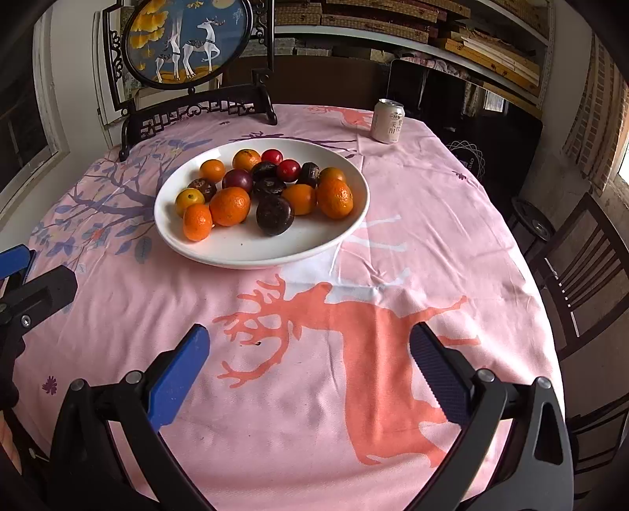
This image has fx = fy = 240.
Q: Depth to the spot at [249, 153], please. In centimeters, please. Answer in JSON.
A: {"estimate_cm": 30}
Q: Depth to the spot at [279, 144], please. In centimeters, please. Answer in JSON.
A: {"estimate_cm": 35}
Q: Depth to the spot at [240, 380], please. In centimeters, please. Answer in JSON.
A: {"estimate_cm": 16}
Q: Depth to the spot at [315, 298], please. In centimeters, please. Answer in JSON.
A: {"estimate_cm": 21}
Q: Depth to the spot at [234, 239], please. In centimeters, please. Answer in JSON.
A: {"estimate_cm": 24}
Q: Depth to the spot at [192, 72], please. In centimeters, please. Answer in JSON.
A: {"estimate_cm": 38}
